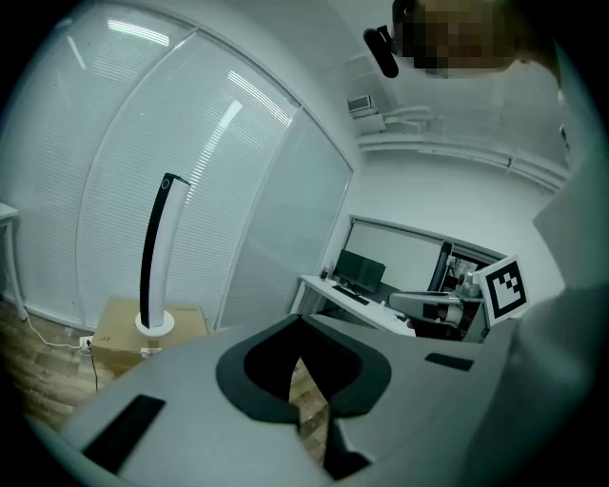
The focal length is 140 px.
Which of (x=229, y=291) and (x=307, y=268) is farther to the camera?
(x=307, y=268)

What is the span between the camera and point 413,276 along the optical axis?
1.523 m

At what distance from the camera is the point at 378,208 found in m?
1.863

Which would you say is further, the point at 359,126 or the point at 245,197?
the point at 359,126

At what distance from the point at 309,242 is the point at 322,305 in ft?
4.006

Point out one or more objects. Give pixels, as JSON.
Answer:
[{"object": "tall fan", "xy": [157, 254]}, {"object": "cardboard box", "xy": [121, 327]}]

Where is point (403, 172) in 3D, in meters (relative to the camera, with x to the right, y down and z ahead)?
(1.463, -1.028, 1.693)

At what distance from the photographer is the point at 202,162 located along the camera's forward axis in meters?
0.749

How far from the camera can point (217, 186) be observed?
2.864 ft

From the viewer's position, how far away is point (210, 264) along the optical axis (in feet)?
3.226

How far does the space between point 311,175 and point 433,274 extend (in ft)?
6.123

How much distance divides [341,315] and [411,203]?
2225 millimetres

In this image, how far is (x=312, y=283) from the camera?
157.5cm

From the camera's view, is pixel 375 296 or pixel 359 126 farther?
pixel 359 126

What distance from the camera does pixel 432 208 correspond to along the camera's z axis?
1.395 meters

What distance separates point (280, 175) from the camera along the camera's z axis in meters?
1.191

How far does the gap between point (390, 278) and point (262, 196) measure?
1817 millimetres

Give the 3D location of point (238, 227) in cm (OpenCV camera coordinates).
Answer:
(-50.3, -12.5, 106.9)
